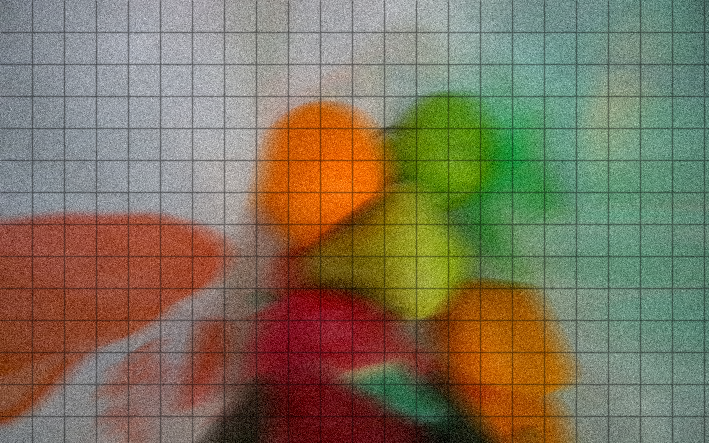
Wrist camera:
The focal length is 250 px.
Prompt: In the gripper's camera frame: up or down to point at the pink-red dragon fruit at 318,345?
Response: Up

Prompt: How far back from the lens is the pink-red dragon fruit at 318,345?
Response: 8.8 cm

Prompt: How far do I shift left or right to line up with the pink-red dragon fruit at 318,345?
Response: Left by 0.8 cm

